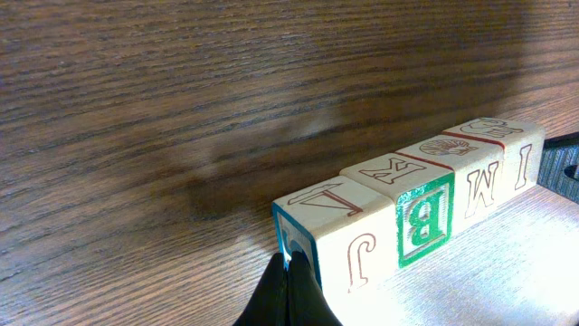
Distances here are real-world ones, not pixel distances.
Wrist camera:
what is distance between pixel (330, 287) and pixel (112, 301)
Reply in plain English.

About 6.7 cm.

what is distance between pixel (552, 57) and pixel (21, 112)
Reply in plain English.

About 25.4 cm.

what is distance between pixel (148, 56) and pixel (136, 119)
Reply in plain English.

About 1.7 cm.

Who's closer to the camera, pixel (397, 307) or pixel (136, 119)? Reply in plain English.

Pixel (136, 119), it seems.

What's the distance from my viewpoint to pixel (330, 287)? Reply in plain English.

I'd estimate 8.9 cm.

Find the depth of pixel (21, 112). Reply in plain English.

Estimated at 6.9 cm.

